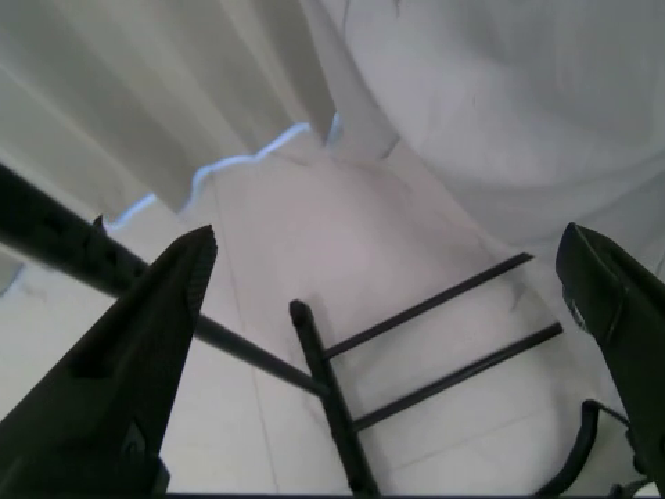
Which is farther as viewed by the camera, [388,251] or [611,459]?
[388,251]

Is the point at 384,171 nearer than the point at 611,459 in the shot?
No

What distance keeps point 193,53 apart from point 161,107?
159mm

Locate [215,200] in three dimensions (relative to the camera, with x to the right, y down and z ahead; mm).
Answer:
(-295, -124, 1154)

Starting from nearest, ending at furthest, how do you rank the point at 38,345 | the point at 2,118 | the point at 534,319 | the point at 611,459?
the point at 611,459
the point at 534,319
the point at 2,118
the point at 38,345

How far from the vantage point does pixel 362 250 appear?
0.953 m

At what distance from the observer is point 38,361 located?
1.094m

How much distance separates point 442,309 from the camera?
83.9cm

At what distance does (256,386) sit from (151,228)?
0.541 meters

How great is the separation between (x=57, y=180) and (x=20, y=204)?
89.3 centimetres

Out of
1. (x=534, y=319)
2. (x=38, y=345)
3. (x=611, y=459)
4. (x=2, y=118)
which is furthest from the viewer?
(x=38, y=345)

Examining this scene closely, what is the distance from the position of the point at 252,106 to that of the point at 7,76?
0.468 m

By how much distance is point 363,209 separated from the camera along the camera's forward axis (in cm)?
99.8

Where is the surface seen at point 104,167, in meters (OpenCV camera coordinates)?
(-0.535, -0.194, 1.077)

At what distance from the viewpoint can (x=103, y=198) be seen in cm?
115.7

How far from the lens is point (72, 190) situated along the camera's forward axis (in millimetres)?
1106

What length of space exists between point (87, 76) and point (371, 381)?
31.81 inches

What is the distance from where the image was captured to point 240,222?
3.586ft

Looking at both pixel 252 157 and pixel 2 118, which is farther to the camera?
pixel 252 157

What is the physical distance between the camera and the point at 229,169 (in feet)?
3.892

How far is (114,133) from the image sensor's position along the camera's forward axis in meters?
0.984

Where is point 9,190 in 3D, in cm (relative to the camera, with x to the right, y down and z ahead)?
(-20.8, -3.8, 29.5)

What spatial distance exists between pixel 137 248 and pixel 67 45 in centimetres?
48.8
